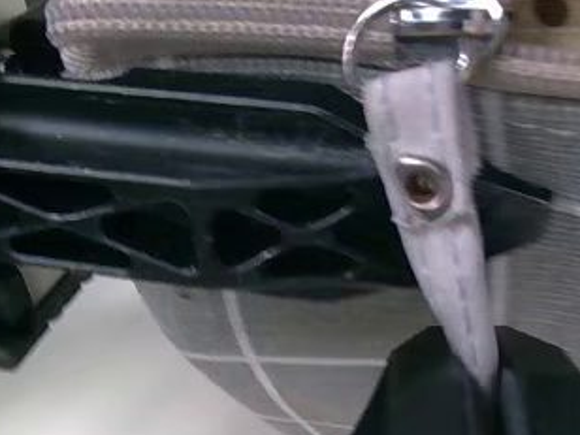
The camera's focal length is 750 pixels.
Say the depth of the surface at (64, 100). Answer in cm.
9.6 centimeters.
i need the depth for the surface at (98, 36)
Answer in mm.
96 millimeters.
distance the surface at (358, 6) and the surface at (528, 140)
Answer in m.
0.025 meters.
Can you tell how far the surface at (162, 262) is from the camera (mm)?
95 millimeters.
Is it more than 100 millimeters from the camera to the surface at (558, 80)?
No.
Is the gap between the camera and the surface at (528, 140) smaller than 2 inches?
No.
